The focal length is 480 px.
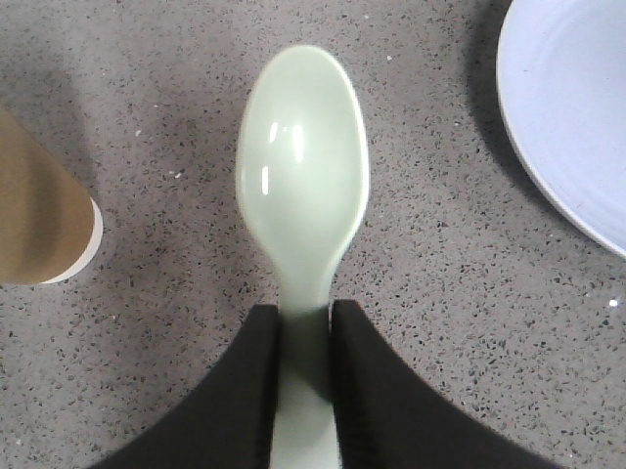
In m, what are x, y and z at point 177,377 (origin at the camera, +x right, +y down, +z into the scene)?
(-0.064, 0.085, 0.253)

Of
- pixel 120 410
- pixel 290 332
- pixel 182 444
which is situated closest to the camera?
pixel 182 444

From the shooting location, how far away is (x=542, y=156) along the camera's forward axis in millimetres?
263

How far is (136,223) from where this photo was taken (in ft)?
0.91

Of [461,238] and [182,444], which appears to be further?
[461,238]

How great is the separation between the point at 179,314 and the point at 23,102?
0.556 feet

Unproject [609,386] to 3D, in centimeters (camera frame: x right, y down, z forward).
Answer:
(15.6, 8.7, 24.4)

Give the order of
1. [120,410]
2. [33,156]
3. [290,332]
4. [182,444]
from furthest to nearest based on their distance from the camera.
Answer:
[120,410] → [33,156] → [290,332] → [182,444]

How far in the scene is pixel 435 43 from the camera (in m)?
0.30

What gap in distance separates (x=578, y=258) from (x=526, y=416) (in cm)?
8.9

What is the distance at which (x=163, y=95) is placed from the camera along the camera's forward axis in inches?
11.86

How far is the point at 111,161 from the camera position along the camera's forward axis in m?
0.29

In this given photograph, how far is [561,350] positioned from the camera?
250 millimetres

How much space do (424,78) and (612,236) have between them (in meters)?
0.14

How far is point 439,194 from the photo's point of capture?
0.28m

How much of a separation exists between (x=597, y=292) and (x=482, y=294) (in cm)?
6.0

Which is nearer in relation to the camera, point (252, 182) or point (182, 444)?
point (182, 444)

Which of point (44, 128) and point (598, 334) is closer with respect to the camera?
point (598, 334)

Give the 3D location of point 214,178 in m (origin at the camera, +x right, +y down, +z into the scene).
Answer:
(-0.051, -0.022, 0.285)

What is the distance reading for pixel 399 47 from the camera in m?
0.30

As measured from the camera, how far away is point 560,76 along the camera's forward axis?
28.5 cm

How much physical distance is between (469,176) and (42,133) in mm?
258

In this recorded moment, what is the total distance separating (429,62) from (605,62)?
101mm
